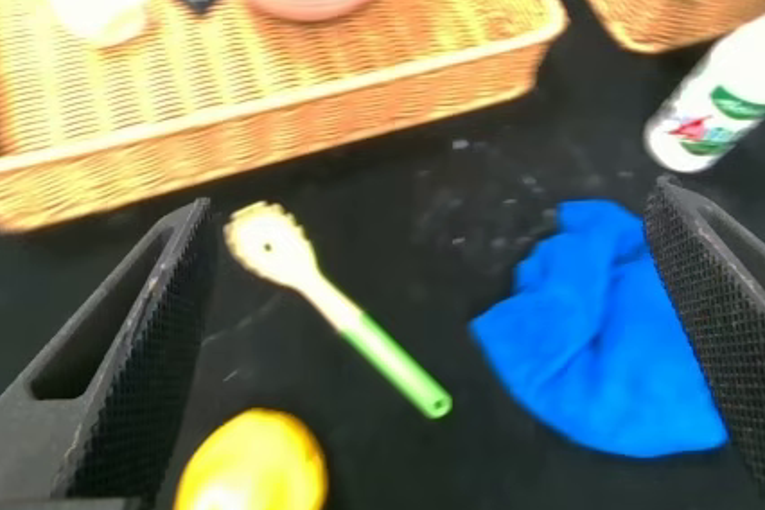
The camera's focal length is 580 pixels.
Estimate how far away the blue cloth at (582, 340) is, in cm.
33.0
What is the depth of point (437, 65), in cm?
37.4
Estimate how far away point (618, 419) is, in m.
0.319
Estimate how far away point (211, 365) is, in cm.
34.1
